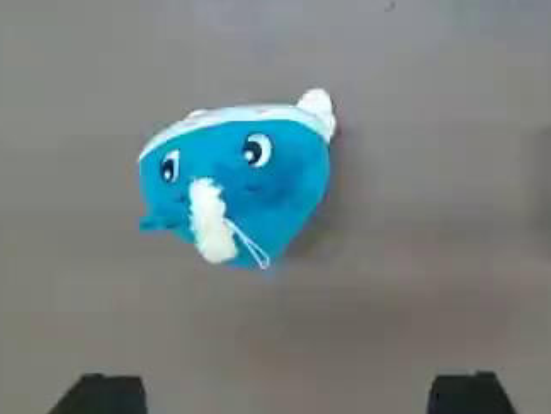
- Which one is more in the foreground, the small blue doll at (238, 183) or pixel (31, 155)?
- The small blue doll at (238, 183) is closest.
- Report the depth value at pixel (68, 91). Answer in m.
- Somewhere near 0.63 m.
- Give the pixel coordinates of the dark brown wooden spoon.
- I can't see the dark brown wooden spoon here.
- Tell me if pixel (488, 297) is nearer to the camera than 1 m. Write 1 for yes and 0 for no.
- 1
